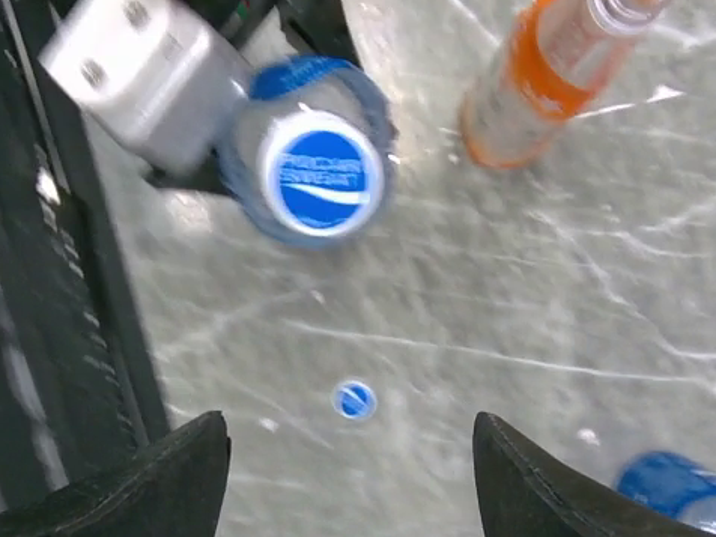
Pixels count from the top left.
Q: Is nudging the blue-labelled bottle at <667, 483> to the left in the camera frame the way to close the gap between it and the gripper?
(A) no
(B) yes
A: B
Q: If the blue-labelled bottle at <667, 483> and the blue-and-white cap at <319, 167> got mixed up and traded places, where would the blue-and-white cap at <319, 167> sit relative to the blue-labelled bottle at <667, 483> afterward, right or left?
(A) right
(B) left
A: A
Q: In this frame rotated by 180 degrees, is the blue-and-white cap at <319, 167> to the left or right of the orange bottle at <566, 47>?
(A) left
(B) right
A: B
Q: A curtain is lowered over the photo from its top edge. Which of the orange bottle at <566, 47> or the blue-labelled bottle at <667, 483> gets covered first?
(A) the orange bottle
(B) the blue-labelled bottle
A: A
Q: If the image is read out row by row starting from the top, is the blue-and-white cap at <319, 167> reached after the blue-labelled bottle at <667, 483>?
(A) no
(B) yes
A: A
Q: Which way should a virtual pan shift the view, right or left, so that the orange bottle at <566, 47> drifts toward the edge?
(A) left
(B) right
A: A
